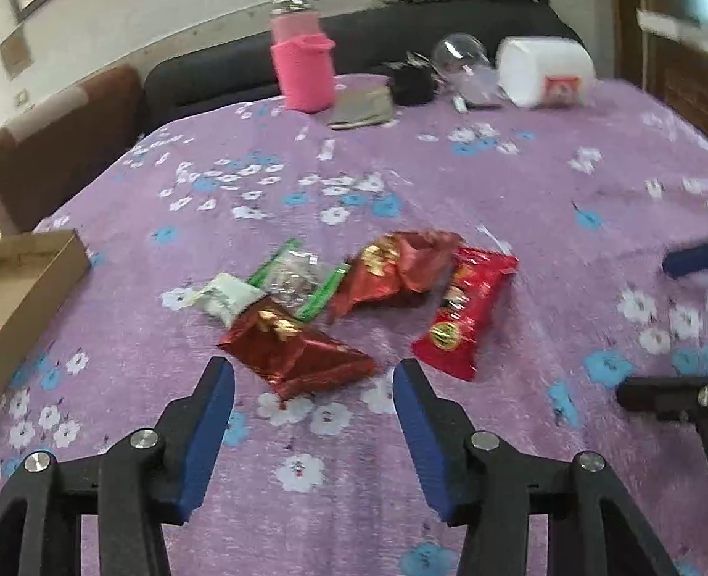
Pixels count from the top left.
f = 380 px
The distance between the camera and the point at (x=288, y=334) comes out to 17 centimetres.
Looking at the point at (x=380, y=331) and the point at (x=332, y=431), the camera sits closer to the point at (x=332, y=431).
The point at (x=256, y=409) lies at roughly 17 centimetres from the camera.
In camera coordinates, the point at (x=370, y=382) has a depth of 17 centimetres.
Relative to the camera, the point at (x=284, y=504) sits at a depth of 13 centimetres.
